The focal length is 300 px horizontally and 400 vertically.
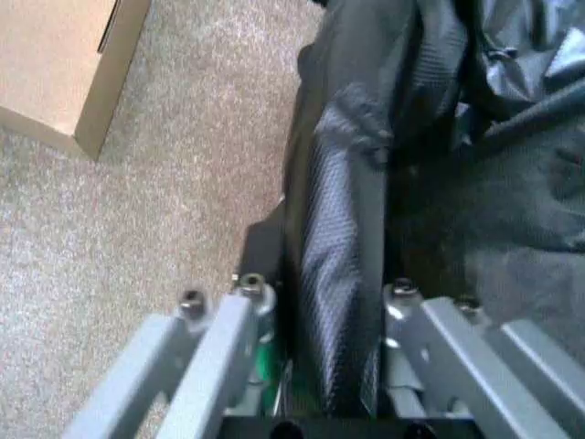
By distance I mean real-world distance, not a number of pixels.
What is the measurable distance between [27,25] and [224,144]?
19.0 centimetres

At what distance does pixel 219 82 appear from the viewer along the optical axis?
0.364 meters

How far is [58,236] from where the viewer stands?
11.61 inches

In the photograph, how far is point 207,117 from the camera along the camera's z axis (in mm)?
354

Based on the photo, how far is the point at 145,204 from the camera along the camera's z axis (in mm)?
323

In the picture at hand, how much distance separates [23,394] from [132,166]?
0.186 m

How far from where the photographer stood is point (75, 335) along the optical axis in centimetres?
28.9

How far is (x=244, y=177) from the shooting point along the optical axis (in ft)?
1.176

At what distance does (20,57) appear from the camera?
0.257 m

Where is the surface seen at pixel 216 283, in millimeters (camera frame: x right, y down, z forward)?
(-83, 52, 335)

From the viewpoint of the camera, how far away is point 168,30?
35.3 centimetres

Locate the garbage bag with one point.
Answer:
(347, 183)

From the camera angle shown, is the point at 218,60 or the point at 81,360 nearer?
the point at 81,360

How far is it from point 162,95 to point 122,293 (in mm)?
171

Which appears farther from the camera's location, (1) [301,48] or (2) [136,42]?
(1) [301,48]

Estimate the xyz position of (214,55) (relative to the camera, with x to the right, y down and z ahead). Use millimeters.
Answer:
(-93, -155, 366)

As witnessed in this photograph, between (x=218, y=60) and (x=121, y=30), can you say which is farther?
(x=218, y=60)

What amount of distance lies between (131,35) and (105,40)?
0.048 meters
